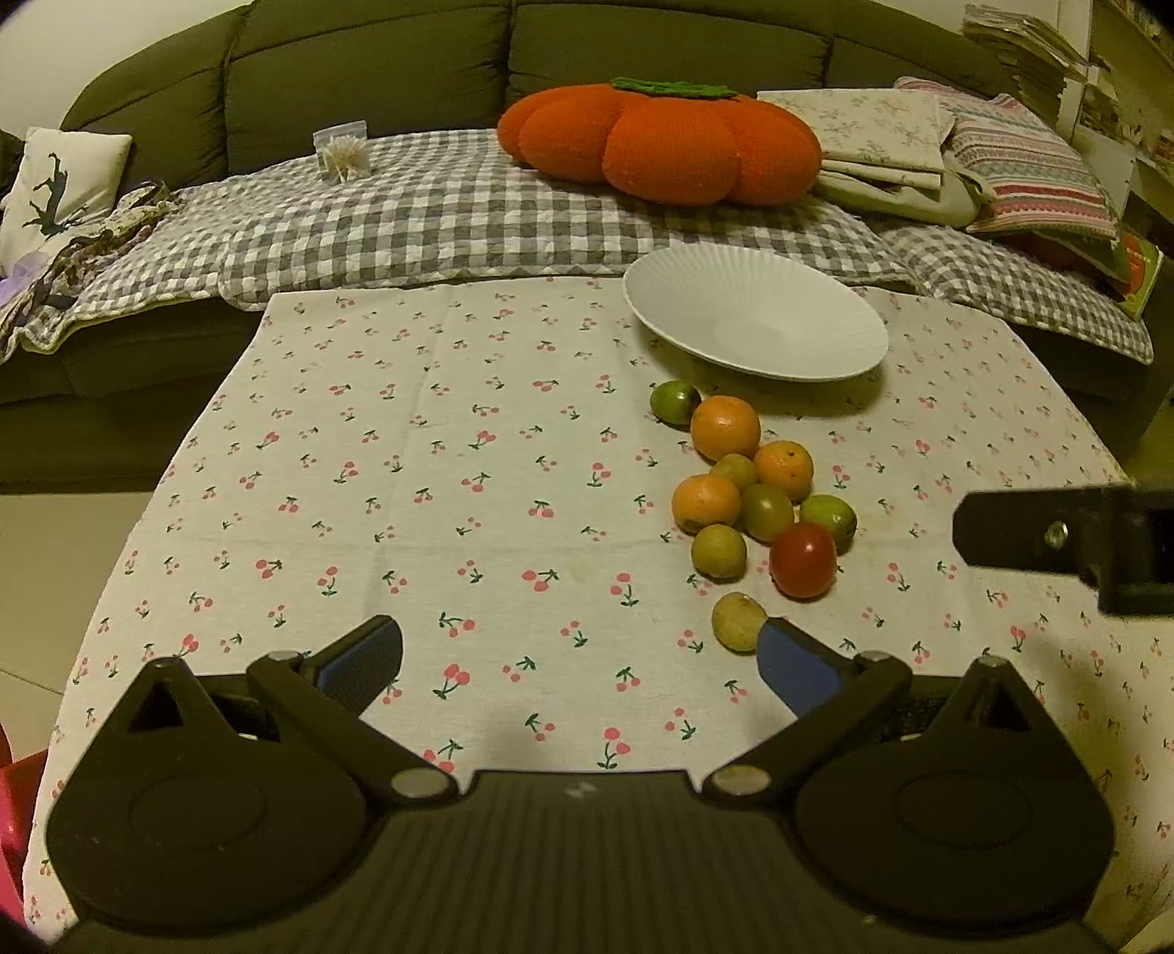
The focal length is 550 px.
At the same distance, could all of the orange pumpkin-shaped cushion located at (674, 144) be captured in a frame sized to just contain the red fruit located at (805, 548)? No.
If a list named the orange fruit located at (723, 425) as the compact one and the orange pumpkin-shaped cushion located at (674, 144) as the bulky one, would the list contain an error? No.
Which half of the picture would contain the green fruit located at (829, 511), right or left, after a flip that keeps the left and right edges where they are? Right.
